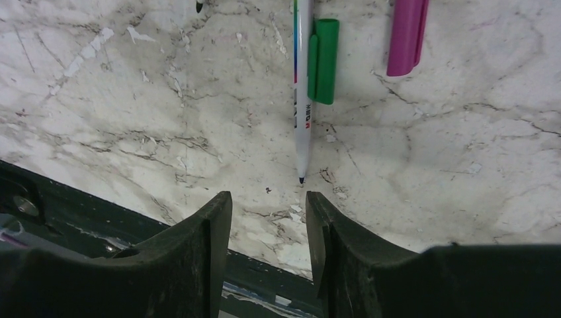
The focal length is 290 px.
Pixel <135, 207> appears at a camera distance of 11 inches.
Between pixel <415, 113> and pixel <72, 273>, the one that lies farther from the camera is pixel <415, 113>.
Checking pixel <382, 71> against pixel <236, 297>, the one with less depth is pixel <382, 71>.
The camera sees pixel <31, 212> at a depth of 13 inches.
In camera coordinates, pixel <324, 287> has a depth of 4 inches.
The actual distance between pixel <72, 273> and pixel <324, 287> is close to 3 inches.
